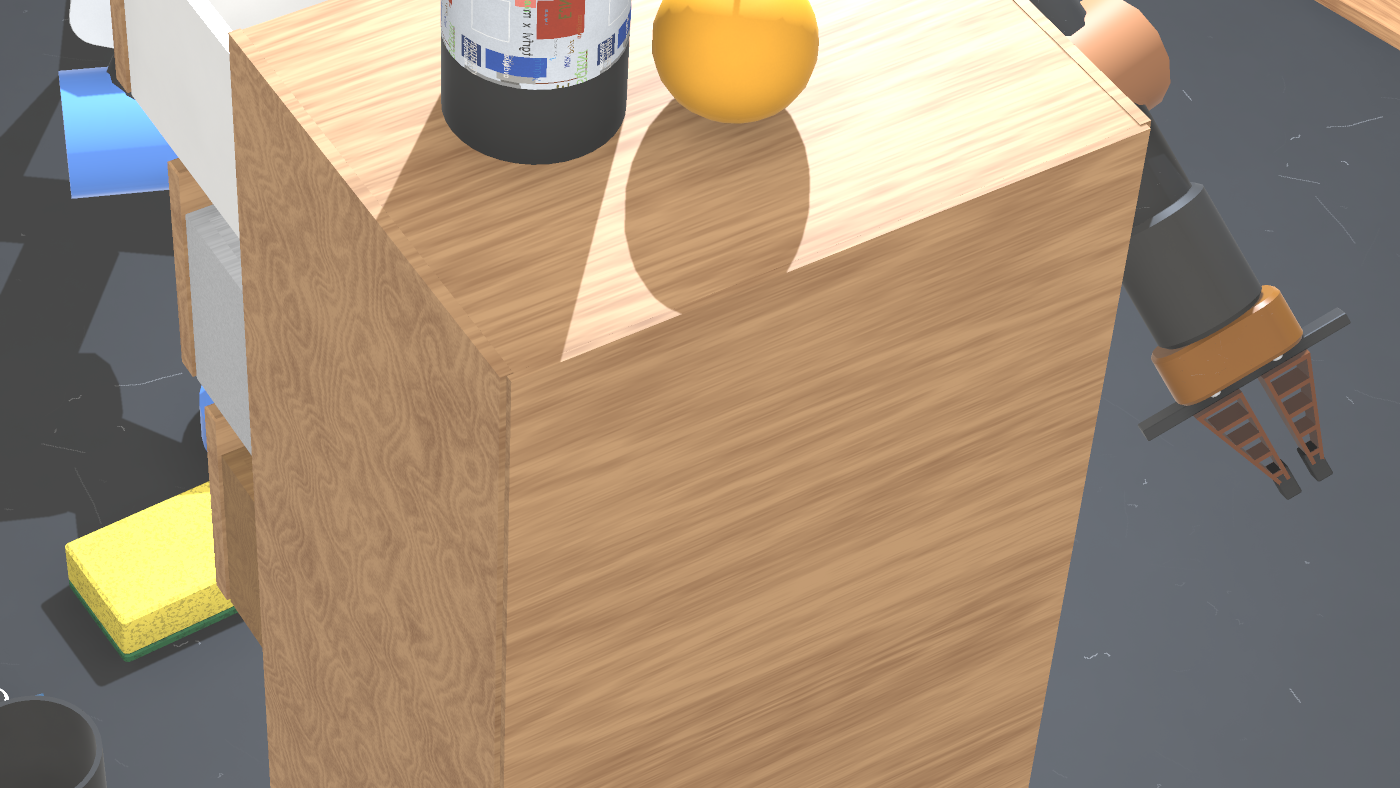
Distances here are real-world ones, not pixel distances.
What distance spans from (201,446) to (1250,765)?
2.077 ft

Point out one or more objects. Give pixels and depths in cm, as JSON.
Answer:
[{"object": "sponge", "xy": [151, 575], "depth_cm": 200.7}]

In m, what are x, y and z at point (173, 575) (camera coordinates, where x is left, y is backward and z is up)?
(0.291, -2.007, -0.100)

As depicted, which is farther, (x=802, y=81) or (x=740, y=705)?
(x=740, y=705)

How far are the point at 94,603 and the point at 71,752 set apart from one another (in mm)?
136

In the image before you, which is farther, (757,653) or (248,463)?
(248,463)

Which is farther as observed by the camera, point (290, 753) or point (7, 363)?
point (7, 363)

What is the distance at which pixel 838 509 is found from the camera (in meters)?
1.553

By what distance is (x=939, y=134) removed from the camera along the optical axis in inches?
58.47

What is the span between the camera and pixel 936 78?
1510 mm

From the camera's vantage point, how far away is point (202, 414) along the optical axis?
210.0cm

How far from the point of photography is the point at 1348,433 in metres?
2.179

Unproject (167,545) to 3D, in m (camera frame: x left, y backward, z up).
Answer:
(0.297, -2.023, -0.084)

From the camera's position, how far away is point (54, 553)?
206.1cm

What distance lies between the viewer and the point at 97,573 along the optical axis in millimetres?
2006

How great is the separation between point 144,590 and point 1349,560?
69.2 cm

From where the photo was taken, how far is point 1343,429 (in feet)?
7.158

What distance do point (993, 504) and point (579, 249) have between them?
0.925 ft
